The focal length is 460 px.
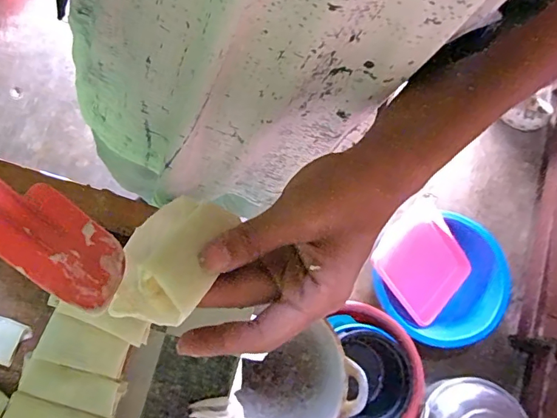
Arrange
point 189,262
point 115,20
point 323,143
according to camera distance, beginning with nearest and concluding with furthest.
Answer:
point 189,262 < point 115,20 < point 323,143

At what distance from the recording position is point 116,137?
0.484 meters

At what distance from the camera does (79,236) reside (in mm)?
235

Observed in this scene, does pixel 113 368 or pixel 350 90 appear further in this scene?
pixel 113 368

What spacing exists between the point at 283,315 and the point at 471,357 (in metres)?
1.233

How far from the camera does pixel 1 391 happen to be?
0.376 metres

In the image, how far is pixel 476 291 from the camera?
1380mm

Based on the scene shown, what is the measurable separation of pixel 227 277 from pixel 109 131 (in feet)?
0.997

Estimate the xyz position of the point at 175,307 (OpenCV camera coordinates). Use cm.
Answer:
(-5.5, 5.2, 23.4)

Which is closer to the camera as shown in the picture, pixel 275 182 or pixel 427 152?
pixel 427 152

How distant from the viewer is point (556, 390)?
1.300 m

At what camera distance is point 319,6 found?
22.9 centimetres

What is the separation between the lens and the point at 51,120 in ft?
4.095

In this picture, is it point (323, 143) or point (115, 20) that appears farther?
point (323, 143)

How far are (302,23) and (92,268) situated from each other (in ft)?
0.562

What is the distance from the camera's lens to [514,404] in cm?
125.6

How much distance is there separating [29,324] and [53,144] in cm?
100.2

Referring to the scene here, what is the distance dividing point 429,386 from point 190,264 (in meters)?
1.155

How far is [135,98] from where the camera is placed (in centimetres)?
36.0

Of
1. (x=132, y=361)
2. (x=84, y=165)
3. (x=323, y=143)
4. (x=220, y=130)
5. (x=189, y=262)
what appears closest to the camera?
(x=189, y=262)

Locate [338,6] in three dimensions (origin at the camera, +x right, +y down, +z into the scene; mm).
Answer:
(27, -98, 228)

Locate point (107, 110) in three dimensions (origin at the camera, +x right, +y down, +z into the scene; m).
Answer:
(-0.180, -0.104, 0.450)

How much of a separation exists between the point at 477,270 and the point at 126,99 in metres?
1.245
